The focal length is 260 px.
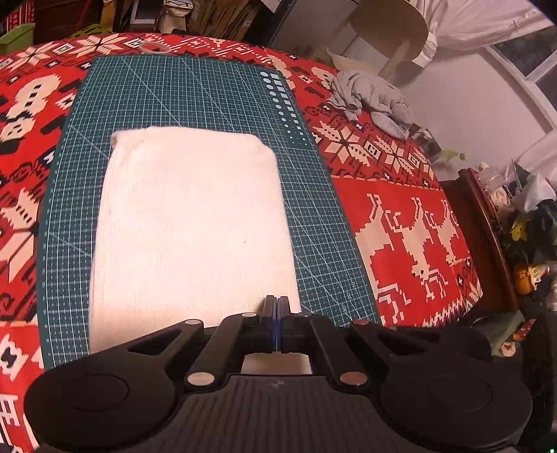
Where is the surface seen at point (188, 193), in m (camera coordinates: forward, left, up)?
(0.168, 0.062, 0.034)

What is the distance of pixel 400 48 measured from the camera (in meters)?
0.462

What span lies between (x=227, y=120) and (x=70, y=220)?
19.9 cm

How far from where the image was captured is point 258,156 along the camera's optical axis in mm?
209

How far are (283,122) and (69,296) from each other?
304 millimetres

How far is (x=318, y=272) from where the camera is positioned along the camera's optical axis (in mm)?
239

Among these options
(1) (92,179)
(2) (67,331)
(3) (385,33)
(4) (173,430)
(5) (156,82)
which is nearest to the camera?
(4) (173,430)

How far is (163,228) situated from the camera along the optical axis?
0.152 meters

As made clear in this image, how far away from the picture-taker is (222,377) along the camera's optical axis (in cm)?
6.3

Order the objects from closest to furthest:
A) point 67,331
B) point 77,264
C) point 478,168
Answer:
point 67,331 < point 77,264 < point 478,168

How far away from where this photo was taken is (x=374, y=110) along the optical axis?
425 millimetres

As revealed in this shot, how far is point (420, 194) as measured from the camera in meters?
0.395

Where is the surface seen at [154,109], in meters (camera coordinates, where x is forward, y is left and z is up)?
(0.233, 0.136, 0.146)

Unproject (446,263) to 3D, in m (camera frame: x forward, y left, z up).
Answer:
(0.351, -0.268, -0.033)

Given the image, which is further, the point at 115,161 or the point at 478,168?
the point at 478,168

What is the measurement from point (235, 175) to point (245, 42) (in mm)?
1727

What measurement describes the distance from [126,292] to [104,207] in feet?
0.191

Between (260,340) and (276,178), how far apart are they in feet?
0.482

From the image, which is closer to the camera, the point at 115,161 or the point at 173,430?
the point at 173,430

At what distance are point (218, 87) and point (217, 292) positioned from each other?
275 millimetres

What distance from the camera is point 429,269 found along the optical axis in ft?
1.053

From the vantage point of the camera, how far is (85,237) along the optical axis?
0.159 m

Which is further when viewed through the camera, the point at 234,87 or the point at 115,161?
the point at 234,87
